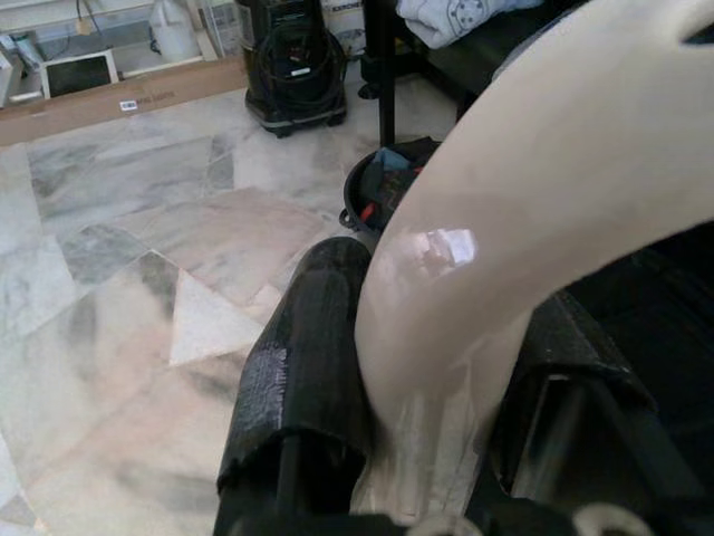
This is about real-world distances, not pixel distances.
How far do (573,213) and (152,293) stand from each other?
1083 mm

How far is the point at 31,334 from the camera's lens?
967 mm

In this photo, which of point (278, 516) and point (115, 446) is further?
point (115, 446)

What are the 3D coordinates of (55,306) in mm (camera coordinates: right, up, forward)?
(-692, -103, 1016)

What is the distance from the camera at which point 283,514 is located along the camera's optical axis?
0.069m

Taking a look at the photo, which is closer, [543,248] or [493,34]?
[543,248]

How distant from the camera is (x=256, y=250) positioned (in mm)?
1088

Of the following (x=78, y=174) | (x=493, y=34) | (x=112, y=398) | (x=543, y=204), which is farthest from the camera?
(x=78, y=174)

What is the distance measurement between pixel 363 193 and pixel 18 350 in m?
0.803

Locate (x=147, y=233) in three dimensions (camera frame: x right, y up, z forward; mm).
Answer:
(-544, 70, 1152)

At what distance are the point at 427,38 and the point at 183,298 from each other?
732mm

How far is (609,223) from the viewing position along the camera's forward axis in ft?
0.216

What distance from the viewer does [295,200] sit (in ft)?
3.927

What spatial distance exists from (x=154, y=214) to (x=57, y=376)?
46.9 centimetres

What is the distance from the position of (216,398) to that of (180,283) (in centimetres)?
31.5

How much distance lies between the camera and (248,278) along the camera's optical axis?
3.385 feet

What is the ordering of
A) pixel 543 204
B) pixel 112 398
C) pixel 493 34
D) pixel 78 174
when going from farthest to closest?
pixel 78 174
pixel 112 398
pixel 493 34
pixel 543 204

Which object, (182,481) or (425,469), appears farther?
(182,481)

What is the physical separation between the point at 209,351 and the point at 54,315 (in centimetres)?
38.9

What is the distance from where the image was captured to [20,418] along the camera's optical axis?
846mm

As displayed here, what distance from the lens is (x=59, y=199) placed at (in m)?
1.268

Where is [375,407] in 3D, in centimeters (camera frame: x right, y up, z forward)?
(0.2, -2.2, 6.7)

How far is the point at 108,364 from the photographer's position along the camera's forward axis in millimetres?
909
